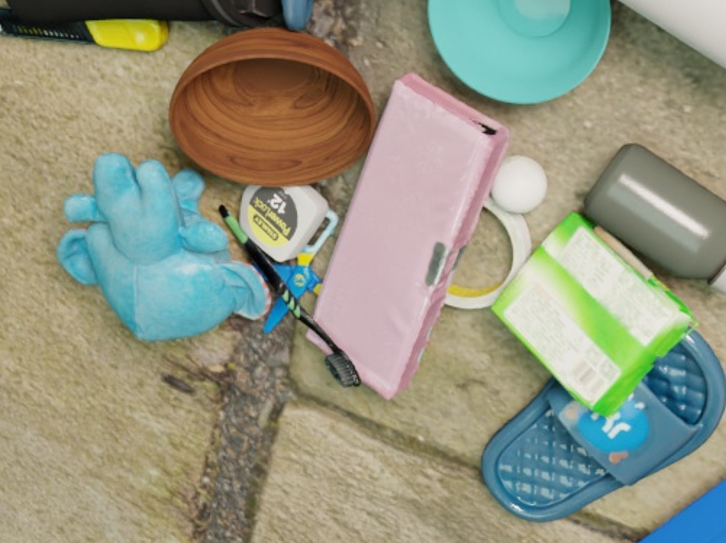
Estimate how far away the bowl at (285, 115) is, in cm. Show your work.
Opposite edges: (169, 106), (375, 106)
Real size ~ 14.9 cm
Size in the image = 375 - 169 = 206 px
Focal length ~ 1330 px
Distance from the camera = focal length * real size / size in the image = 1330 * 14.9 / 206 = 96.2 cm
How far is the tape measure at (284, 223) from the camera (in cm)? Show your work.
Opposite edges: (237, 213), (331, 213)
Real size ~ 7.2 cm
Size in the image = 331 - 237 = 94 px
Distance from the camera = focal length * real size / size in the image = 1330 * 7.2 / 94 = 101.9 cm
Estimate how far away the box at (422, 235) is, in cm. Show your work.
Opposite edges: (471, 107), (362, 382)
Real size ~ 21.4 cm
Size in the image = sqrt((471 - 362)**2 + (382 - 107)**2) = 296 px
Distance from the camera = focal length * real size / size in the image = 1330 * 21.4 / 296 = 96.2 cm
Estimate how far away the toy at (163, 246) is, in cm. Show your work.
Opposite edges: (64, 268), (255, 269)
Real size ~ 14.9 cm
Size in the image = sqrt((255 - 64)**2 + (269 - 268)**2) = 191 px
Distance from the camera = focal length * real size / size in the image = 1330 * 14.9 / 191 = 103.8 cm
